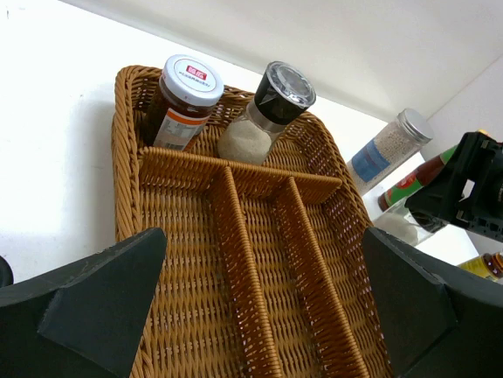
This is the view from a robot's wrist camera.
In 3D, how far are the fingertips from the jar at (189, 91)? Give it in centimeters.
22.0
